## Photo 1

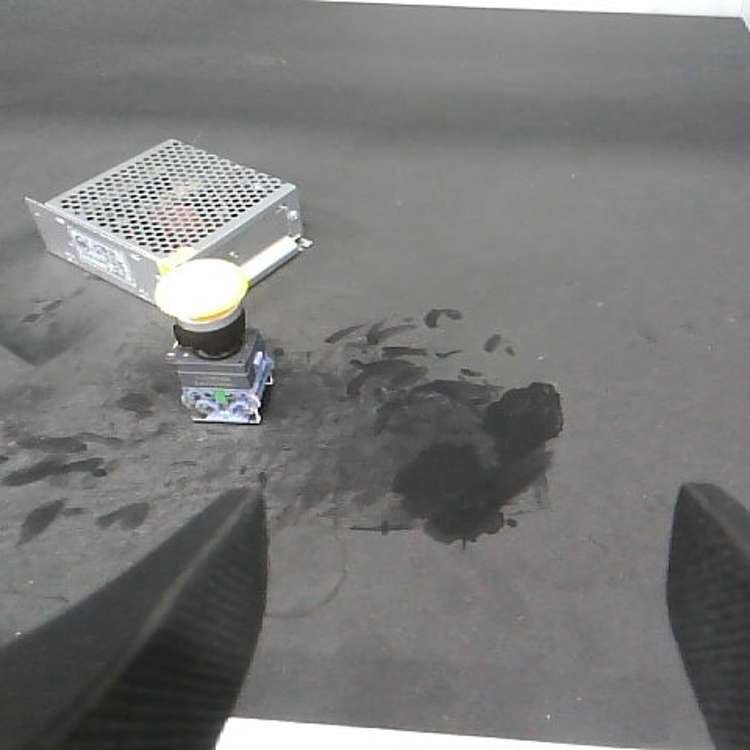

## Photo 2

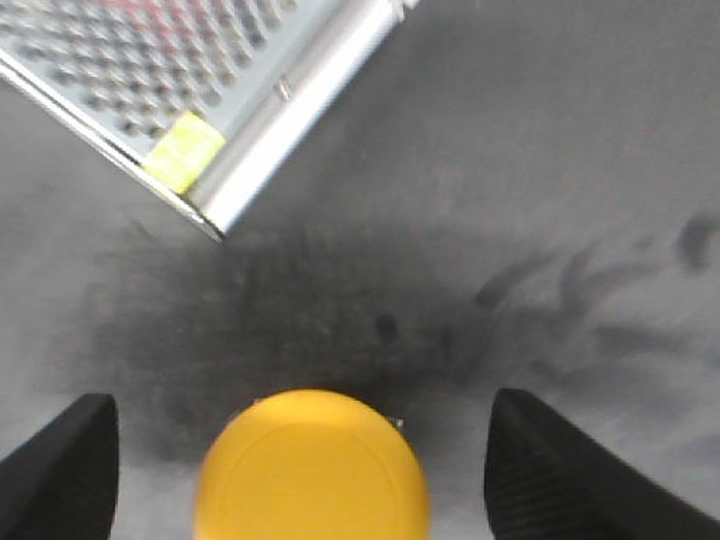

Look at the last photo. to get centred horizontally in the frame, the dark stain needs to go left.
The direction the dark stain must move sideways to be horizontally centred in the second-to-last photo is right.
